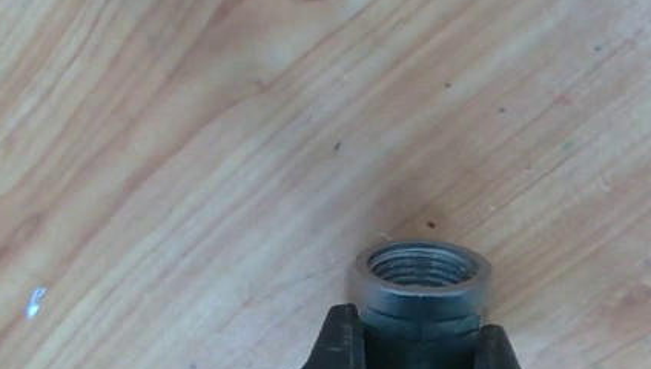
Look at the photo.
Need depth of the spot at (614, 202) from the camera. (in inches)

About 5.3in

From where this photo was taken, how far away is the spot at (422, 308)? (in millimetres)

About 115mm

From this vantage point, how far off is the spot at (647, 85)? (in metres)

About 0.128m

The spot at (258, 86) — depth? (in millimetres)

About 145mm

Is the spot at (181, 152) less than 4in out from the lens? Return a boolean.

False

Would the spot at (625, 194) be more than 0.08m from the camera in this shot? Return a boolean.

True

